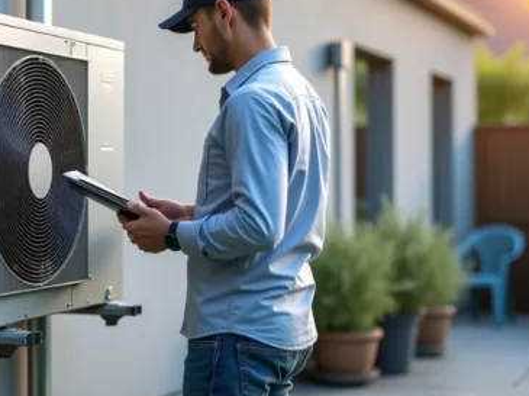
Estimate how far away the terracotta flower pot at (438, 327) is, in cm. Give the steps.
Edges: (438, 306), (432, 357)
True span ≈ 34.2 cm
Span in pixels = √((438 - 432)² + (357 - 306)²) = 51 px
Focal length ≈ 1370 px
Depth = focal length × true span / span in pixels = 1370 × 34.2 / 51 = 918.7 cm
